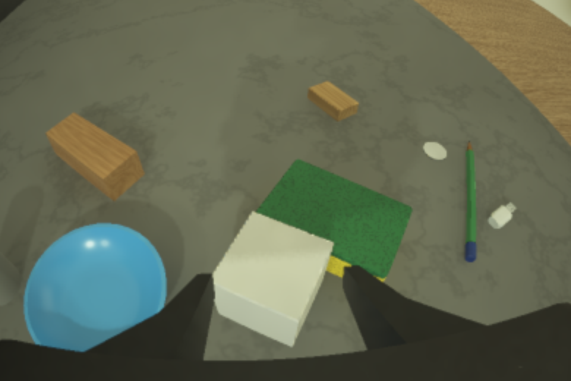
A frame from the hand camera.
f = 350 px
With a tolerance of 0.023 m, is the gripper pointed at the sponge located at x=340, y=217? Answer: No.
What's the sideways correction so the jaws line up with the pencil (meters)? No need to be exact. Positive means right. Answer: 0.17
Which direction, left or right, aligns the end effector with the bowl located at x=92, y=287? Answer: left
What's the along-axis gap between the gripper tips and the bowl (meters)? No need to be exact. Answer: 0.07
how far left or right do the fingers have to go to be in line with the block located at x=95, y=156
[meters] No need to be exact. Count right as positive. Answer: -0.15
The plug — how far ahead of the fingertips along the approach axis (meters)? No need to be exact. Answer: 0.11
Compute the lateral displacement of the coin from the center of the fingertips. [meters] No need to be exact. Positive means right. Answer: 0.16
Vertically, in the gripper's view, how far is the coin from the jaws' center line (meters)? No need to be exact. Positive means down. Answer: -0.04
